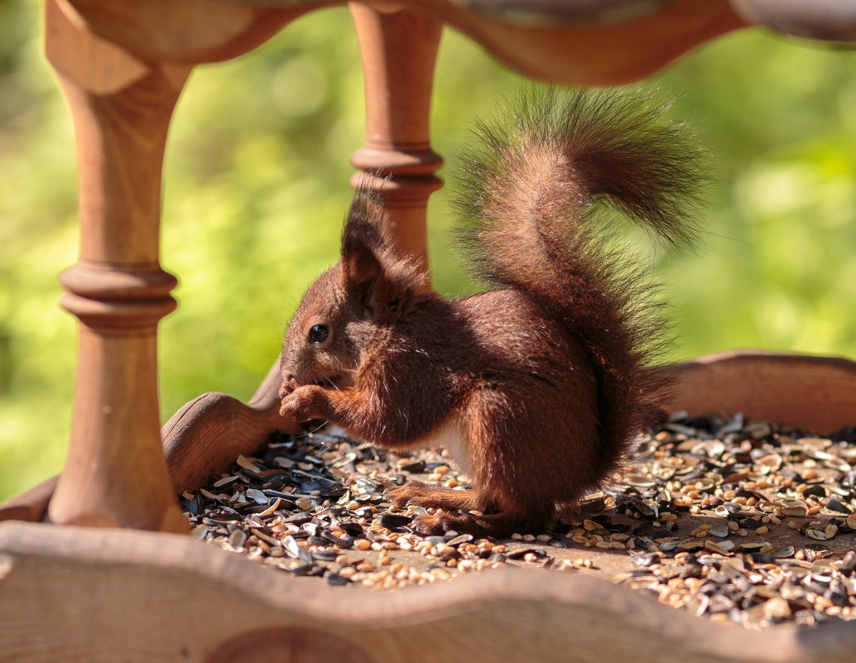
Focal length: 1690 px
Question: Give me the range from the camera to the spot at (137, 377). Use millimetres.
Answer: The spot at (137, 377) sits about 584 millimetres away.

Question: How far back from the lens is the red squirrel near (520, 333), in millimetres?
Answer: It's about 648 millimetres away.

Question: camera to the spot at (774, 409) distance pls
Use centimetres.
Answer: Approximately 82.7 centimetres.

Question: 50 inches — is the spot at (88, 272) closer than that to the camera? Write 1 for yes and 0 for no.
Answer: 1

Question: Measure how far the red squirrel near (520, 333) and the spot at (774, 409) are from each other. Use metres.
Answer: It's about 0.227 metres.

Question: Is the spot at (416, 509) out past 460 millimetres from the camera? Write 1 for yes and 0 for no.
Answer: 1

